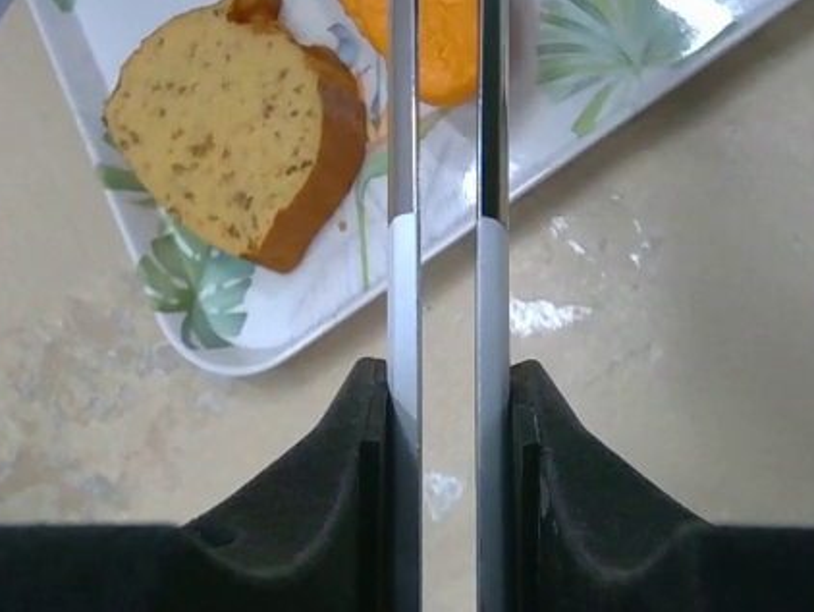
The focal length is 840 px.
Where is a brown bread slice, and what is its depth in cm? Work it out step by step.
Location: (234, 103)
Opposite edges: (165, 208), (324, 48)
Span in the image = sqrt((324 - 165)^2 + (208 - 48)^2) = 226 px
Physical span: about 8.7 cm
Depth = focal length * physical span / span in the image = 840 * 8.7 / 226 = 32.3 cm
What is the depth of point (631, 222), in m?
0.28
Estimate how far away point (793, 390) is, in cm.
25.6
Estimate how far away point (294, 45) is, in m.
0.31
